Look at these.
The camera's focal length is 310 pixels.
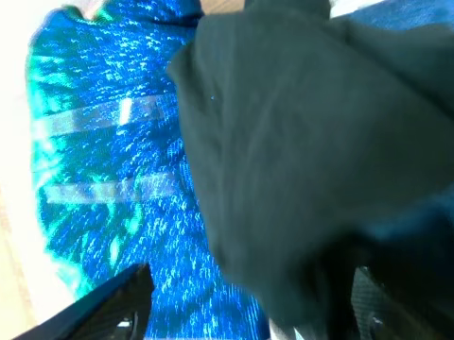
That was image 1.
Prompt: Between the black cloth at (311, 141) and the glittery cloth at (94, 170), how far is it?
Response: Between the glittery cloth at (94, 170) and the black cloth at (311, 141), the distance is 139 mm.

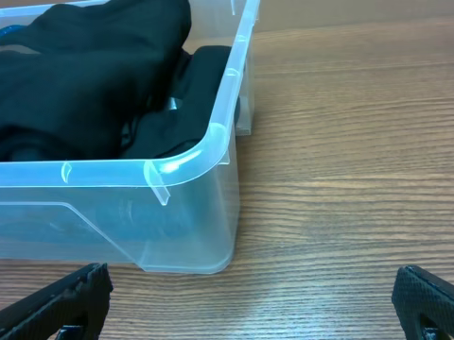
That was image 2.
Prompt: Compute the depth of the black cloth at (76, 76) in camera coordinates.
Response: Looking through the camera, the black cloth at (76, 76) is about 210 mm away.

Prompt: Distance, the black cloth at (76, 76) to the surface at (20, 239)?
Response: A straight line from the black cloth at (76, 76) to the surface at (20, 239) would be 132 mm long.

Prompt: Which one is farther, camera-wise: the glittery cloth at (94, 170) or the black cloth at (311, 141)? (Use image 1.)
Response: Of the glittery cloth at (94, 170) and the black cloth at (311, 141), the one farther from the camera is the glittery cloth.

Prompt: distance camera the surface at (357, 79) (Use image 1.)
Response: The surface at (357, 79) appears at a camera distance of 95 mm.

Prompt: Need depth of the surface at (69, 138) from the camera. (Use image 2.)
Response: The camera depth at the surface at (69, 138) is 195 mm.

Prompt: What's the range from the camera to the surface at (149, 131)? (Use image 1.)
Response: The surface at (149, 131) has a depth from the camera of 172 mm.

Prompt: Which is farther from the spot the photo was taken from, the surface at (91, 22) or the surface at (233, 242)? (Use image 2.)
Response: Of the surface at (91, 22) and the surface at (233, 242), the camera is farther from the surface at (91, 22).

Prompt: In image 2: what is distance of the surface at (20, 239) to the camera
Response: The surface at (20, 239) lies at roughly 244 mm from the camera.

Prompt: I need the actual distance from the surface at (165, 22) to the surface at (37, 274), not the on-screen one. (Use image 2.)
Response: The Euclidean distance from the surface at (165, 22) to the surface at (37, 274) measures 246 mm.

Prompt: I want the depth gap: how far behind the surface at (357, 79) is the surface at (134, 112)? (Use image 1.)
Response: Compared with the surface at (357, 79), the surface at (134, 112) is farther from the lens by 78 mm.

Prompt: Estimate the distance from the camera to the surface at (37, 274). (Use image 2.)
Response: The z-distance from the camera to the surface at (37, 274) is 274 mm.

